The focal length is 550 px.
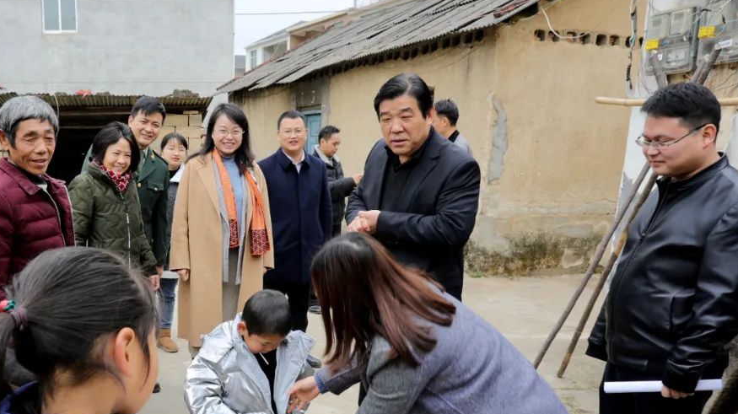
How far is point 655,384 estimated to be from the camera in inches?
69.4

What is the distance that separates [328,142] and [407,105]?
302cm

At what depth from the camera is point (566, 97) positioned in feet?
19.9

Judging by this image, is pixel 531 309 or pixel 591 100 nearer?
pixel 531 309

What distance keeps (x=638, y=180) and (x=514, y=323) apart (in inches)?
73.4

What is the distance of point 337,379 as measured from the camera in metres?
1.86

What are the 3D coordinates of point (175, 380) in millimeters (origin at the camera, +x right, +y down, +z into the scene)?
(-1195, 1074, 3305)

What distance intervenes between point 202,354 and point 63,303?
1247 millimetres

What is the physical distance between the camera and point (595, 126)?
620cm

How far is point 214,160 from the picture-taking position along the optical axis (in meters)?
3.05

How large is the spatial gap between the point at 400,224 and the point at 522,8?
12.8ft

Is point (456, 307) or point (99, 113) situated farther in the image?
point (99, 113)

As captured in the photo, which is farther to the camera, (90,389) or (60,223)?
(60,223)

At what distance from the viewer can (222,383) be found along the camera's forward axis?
2.01 meters

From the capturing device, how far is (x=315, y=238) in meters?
3.28

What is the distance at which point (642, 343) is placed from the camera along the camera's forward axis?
1900 millimetres

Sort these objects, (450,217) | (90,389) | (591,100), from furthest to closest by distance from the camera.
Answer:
1. (591,100)
2. (450,217)
3. (90,389)

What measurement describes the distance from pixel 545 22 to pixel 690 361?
484cm

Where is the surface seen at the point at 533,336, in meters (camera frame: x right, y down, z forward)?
(1.29, 1.01, 4.31)

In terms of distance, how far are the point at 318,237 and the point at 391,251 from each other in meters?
1.03

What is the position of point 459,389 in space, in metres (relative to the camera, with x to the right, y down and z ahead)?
(0.24, 0.49, 1.48)

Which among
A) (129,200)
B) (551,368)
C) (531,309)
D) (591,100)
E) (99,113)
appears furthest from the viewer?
(99,113)

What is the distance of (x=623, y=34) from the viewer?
609 centimetres
